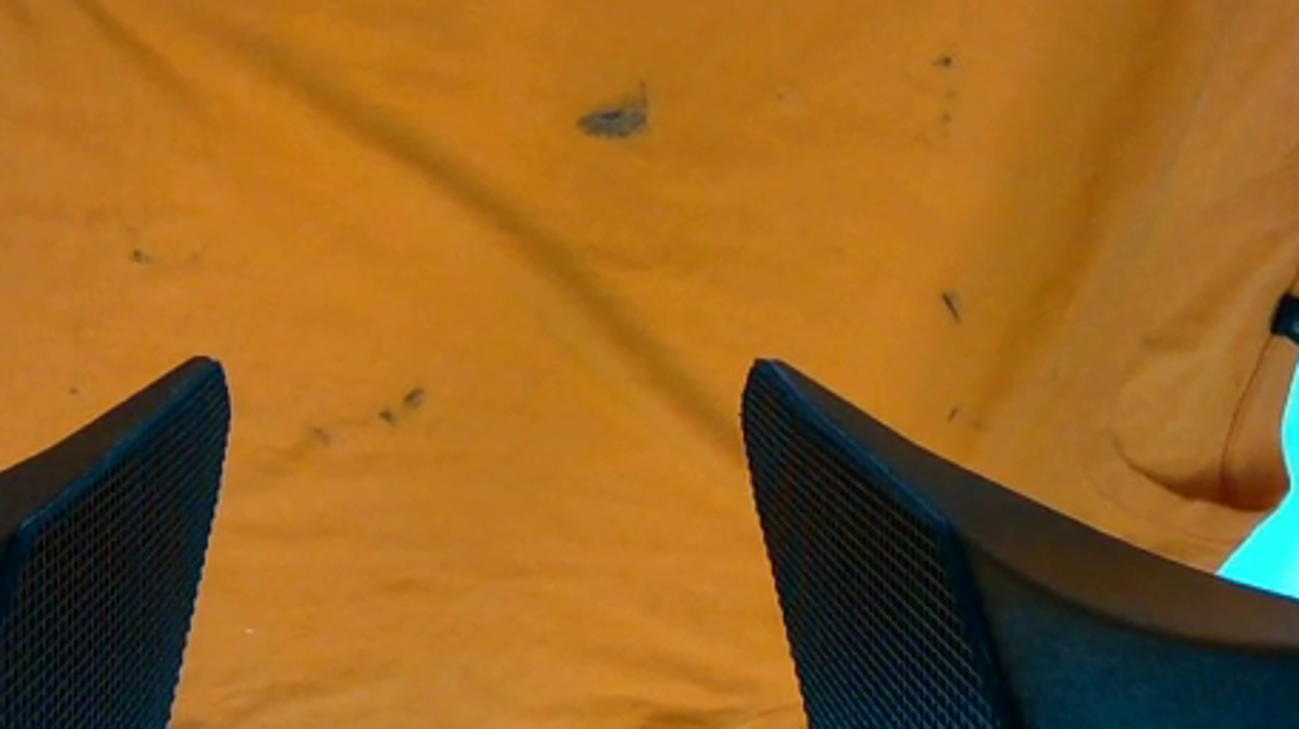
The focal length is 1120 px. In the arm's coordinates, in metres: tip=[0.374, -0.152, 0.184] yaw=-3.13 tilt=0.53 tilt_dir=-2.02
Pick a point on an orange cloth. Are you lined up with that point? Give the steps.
Orange cloth: pixel (488, 1)
Spot straight below the gripper: (328, 75)
Offset right in the image ≈ 0.043 m
Offset up in the image ≈ 0.018 m
Image right, in the arm's axes = (cos(yaw), sin(yaw)) = (cos(-3.13), sin(-3.13)) = (-1.000, -0.012)
Image up, in the arm's axes = (-sin(yaw), cos(yaw)) = (0.012, -1.000)
Move = offset right × image right + offset up × image up = 0.043 × (-1.000, -0.012) + 0.018 × (0.012, -1.000) = (-0.043, -0.019) m
New position = tip + move = (0.374, -0.152) + (-0.043, -0.019) = (0.331, -0.171) m
Distance to move = √((-0.043)² + (-0.019)²) = 0.047 m
Lined up (within 0.02 m)? 0.047 ≥ 0.02, so no
